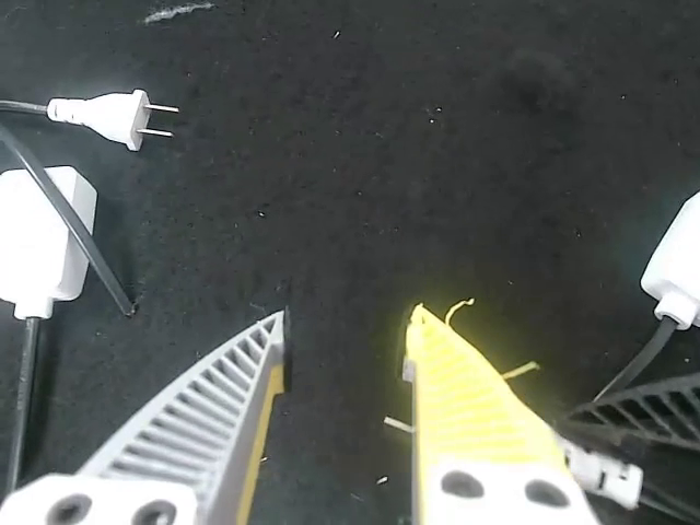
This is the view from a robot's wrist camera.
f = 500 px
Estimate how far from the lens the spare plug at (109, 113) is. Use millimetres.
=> 204 mm
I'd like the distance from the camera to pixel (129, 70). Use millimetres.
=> 230 mm
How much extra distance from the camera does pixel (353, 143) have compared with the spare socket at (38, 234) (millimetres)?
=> 39 mm
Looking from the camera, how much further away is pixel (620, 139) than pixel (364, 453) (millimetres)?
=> 46 mm
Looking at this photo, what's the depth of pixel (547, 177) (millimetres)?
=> 206 mm
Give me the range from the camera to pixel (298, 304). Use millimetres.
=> 187 mm
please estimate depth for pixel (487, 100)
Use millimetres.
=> 222 mm
